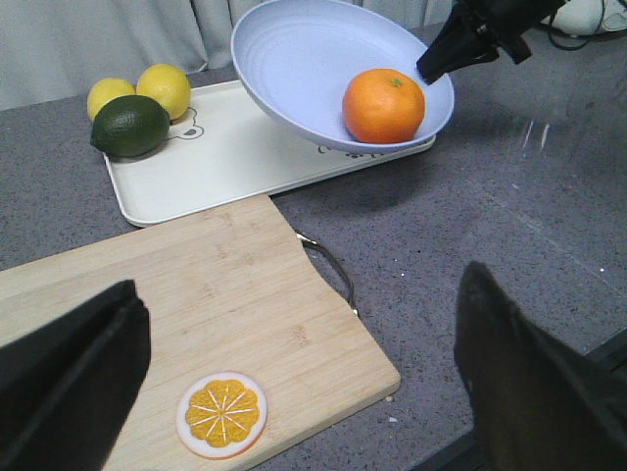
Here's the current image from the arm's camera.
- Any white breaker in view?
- nope
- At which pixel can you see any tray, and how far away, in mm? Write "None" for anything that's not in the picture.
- (226, 156), 574 millimeters
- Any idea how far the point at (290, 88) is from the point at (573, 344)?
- ~334 millimeters
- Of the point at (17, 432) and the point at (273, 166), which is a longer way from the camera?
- the point at (273, 166)
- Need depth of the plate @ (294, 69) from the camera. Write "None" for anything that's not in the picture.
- ~495 millimeters
